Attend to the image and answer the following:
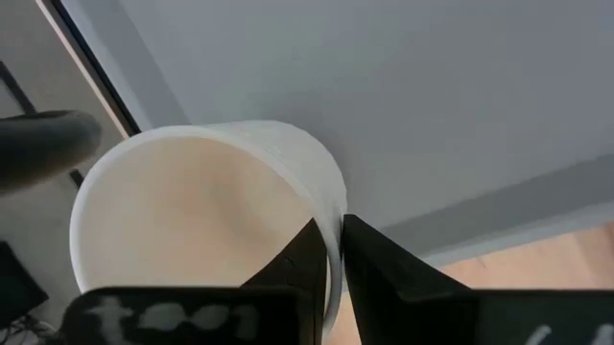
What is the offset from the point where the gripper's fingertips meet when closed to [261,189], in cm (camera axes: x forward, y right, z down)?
(4.0, -3.3, -1.2)

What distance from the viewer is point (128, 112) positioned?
18.5 cm

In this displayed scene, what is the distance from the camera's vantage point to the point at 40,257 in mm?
1882

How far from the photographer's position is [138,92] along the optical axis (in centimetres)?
18.0

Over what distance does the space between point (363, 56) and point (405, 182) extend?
0.229 ft

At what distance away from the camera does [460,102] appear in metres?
0.147

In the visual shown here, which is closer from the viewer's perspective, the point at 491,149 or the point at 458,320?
the point at 458,320

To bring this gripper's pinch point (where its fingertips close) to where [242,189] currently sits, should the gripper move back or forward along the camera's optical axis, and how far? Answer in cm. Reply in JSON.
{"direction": "forward", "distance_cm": 3.9}

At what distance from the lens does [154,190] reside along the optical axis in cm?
12.1

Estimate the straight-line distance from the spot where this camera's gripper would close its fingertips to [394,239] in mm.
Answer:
78

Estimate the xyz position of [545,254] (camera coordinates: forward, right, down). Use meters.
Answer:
(0.160, 0.124, 0.041)

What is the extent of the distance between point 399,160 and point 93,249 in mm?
140

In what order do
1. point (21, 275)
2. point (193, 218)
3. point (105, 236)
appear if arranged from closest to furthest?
point (105, 236)
point (193, 218)
point (21, 275)

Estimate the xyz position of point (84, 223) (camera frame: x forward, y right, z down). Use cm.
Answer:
(10.2, -7.4, 1.6)

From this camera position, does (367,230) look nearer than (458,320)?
No

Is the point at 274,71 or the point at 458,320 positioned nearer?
the point at 458,320

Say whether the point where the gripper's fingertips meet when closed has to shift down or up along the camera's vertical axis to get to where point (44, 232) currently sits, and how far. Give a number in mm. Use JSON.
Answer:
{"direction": "down", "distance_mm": 310}

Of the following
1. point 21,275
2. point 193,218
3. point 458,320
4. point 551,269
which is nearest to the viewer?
point 458,320

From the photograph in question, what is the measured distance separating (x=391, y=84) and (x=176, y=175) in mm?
109

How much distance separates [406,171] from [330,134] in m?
0.045

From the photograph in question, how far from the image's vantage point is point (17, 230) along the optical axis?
73.13 inches

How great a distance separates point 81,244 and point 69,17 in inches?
5.89

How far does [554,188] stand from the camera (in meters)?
0.142

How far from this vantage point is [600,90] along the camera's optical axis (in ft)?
0.426

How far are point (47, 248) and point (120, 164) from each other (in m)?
2.326

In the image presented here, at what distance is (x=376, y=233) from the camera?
0.293 ft

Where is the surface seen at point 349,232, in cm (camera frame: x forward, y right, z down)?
(9.1, 1.2, 1.7)
